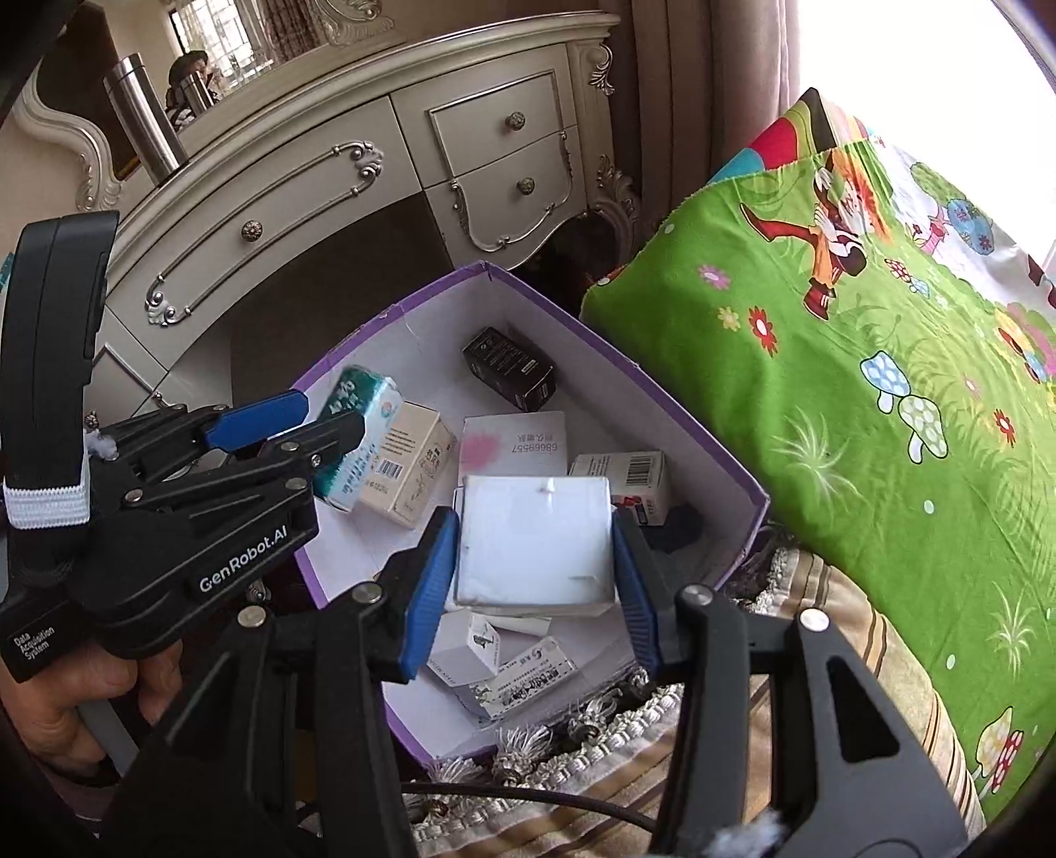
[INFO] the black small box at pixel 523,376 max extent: 92 millimetres
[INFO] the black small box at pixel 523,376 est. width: 48 millimetres
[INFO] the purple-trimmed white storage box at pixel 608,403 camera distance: 313 millimetres
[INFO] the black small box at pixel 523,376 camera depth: 356 millimetres
